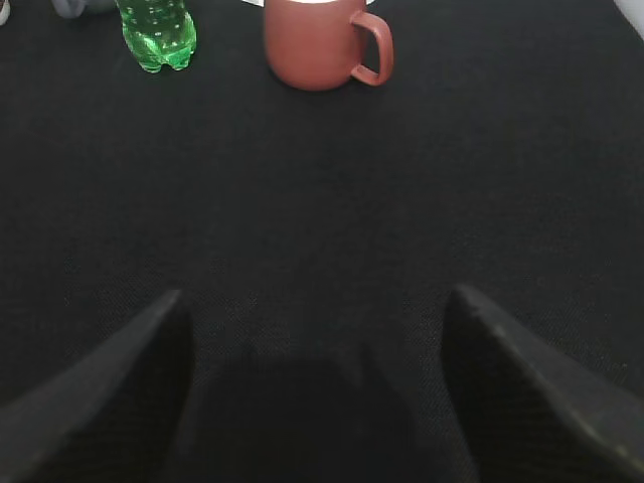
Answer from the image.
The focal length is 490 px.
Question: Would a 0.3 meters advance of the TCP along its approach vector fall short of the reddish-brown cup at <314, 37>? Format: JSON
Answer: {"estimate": false}

